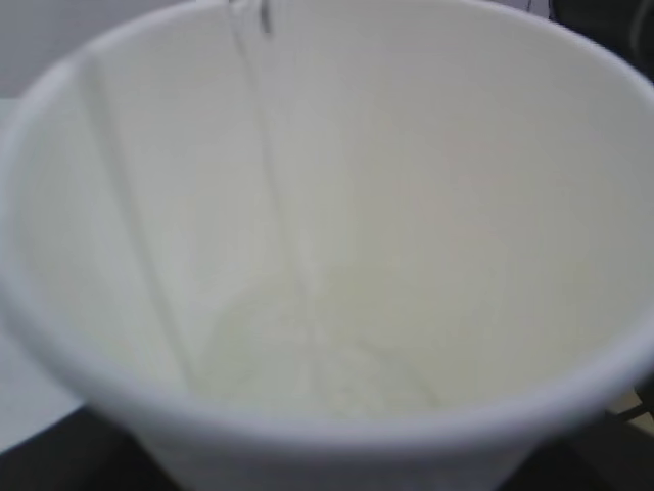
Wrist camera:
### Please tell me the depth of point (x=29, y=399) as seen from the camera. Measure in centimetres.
Around 25.1 cm

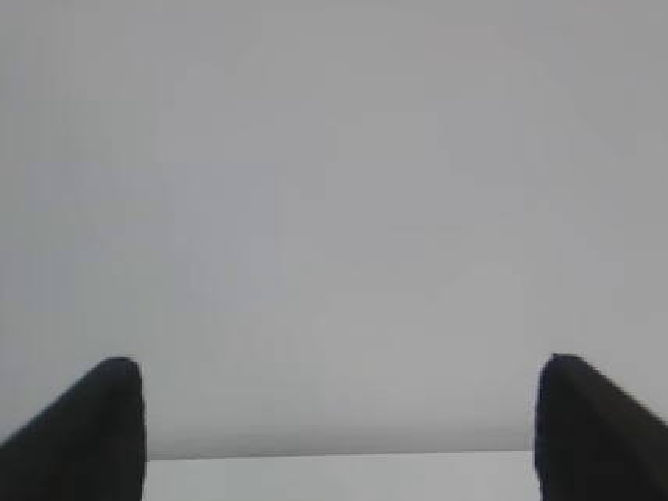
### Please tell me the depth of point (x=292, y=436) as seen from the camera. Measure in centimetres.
Around 52.1 cm

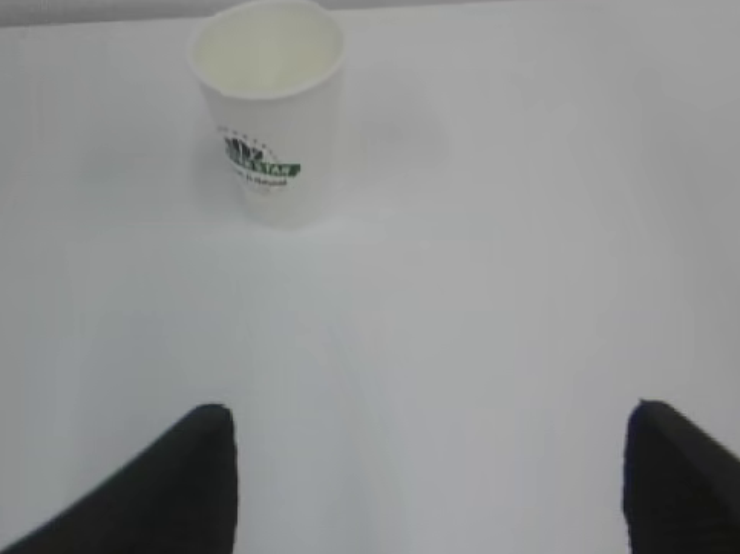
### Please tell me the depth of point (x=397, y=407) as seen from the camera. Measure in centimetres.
Around 39.8 cm

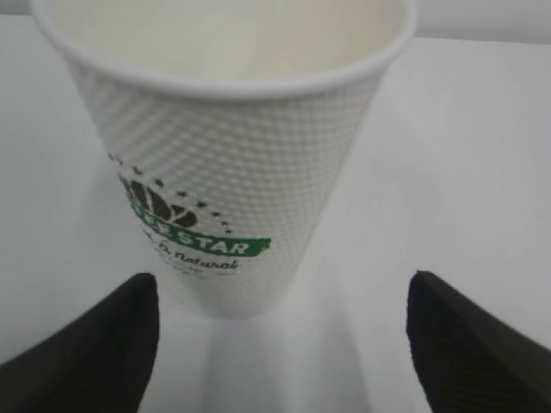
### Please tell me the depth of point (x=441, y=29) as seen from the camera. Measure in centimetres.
Around 37.0 cm

